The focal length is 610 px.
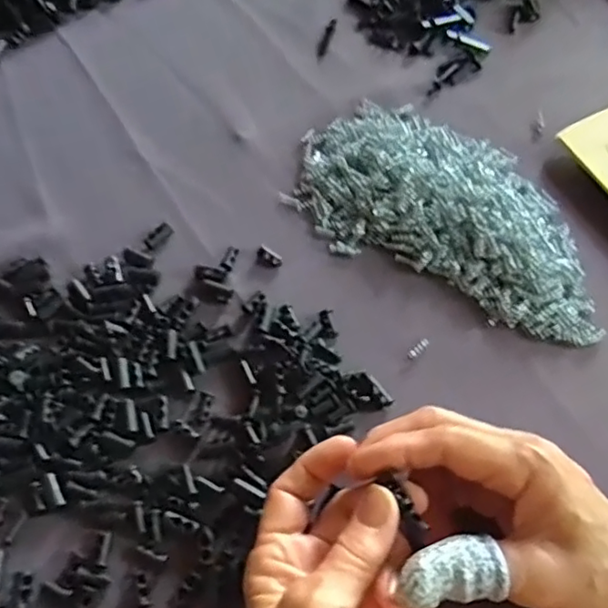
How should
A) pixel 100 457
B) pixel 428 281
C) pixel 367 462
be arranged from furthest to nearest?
pixel 428 281
pixel 100 457
pixel 367 462

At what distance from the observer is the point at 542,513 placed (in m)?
0.242

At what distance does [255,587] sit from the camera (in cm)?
25.6

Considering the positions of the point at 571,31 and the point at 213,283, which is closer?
the point at 213,283

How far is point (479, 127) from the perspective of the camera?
1.381 ft

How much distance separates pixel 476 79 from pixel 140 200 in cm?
25.3

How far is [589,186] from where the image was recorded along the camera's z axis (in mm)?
385

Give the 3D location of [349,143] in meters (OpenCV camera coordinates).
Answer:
(0.030, -0.105, 0.401)

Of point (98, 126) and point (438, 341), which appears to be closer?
point (438, 341)

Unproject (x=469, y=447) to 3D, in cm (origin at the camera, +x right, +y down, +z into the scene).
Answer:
(6.8, 5.9, 25.2)

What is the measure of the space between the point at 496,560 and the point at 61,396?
9.10 inches

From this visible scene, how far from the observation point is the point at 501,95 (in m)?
0.435

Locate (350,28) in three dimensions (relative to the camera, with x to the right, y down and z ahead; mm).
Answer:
(36, -211, 468)

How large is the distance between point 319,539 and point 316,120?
0.915ft

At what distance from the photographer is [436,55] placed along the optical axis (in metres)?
0.452

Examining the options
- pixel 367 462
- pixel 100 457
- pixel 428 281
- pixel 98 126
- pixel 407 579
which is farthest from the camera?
pixel 98 126

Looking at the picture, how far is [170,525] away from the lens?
0.296 m

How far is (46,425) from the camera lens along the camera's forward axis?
1.057 feet

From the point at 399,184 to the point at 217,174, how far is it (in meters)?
0.120

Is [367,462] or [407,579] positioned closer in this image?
[407,579]

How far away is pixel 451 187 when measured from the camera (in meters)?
0.370

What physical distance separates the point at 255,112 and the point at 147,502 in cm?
26.8

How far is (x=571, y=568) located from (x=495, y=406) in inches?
4.17
